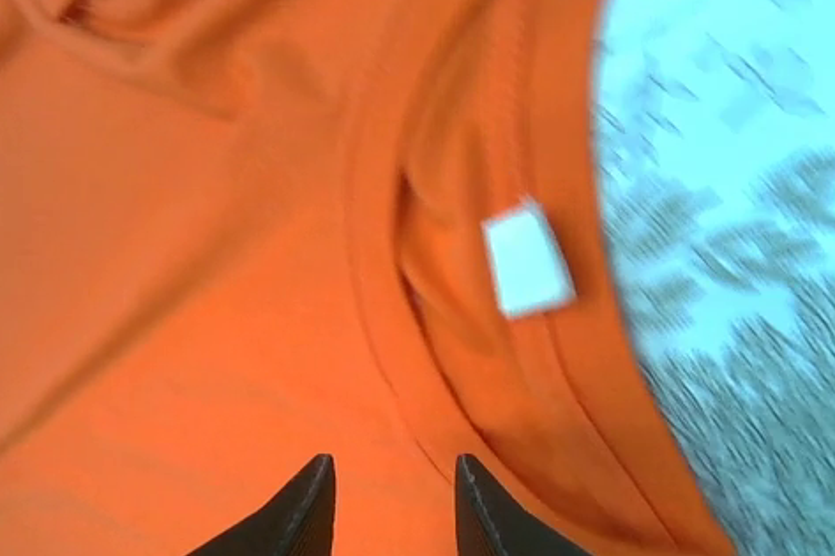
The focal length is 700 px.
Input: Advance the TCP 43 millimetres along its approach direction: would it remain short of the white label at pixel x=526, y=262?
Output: Yep
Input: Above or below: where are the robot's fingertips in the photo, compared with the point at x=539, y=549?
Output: Above
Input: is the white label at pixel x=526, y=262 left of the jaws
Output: Nope
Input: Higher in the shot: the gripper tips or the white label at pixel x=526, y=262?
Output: The white label at pixel x=526, y=262
